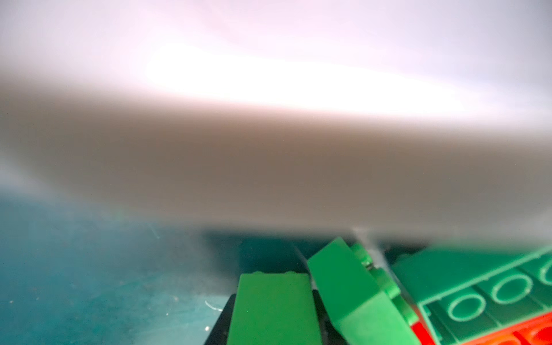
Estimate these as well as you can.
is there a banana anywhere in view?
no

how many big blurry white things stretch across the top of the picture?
just one

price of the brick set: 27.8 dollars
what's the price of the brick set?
the brick set costs 27.8 dollars.

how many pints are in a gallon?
there are 8 pints in a gallon.

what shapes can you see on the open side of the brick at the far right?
round rings

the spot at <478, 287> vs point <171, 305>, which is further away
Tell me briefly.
Looks like point <171, 305>.

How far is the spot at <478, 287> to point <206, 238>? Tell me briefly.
It comes to 11.2 cm.

